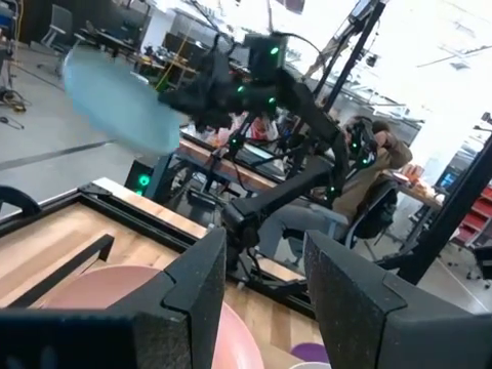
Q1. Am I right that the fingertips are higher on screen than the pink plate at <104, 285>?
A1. yes

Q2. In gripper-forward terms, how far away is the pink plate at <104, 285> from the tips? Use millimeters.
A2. 166 mm

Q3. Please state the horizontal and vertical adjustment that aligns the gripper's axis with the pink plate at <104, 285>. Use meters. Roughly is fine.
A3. 0.14 m to the left, 0.14 m down

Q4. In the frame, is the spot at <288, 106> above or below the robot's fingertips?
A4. above

